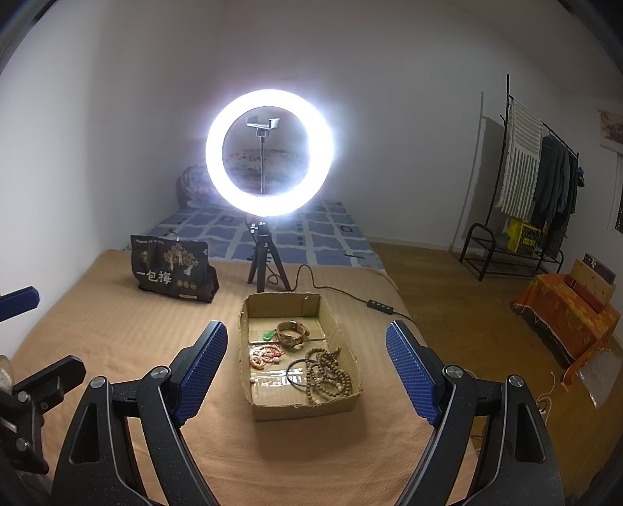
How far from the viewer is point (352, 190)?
5.659ft

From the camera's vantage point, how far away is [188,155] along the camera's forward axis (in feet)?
3.997

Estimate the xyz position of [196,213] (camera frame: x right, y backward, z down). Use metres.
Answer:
(-0.583, -1.165, -0.239)

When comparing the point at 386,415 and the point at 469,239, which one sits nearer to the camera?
the point at 386,415

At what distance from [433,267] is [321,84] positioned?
156.5cm

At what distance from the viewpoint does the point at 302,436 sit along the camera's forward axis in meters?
0.282

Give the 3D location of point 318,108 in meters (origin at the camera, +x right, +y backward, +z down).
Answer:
(0.086, -1.436, -1.049)

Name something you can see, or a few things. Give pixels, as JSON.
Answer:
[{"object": "thin dark bangle", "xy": [298, 371]}]

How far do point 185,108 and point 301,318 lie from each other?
1289 mm

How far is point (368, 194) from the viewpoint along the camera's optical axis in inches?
68.54

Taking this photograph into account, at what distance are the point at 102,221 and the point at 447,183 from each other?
2.257 meters

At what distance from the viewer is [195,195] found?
1189 millimetres

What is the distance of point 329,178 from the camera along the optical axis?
167.8 cm

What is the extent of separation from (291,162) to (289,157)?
36 millimetres

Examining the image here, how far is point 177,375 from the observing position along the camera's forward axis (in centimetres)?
7.2

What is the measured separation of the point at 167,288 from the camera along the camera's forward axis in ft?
1.710

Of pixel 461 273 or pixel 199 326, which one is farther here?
pixel 461 273

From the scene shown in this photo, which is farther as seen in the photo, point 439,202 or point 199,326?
point 439,202
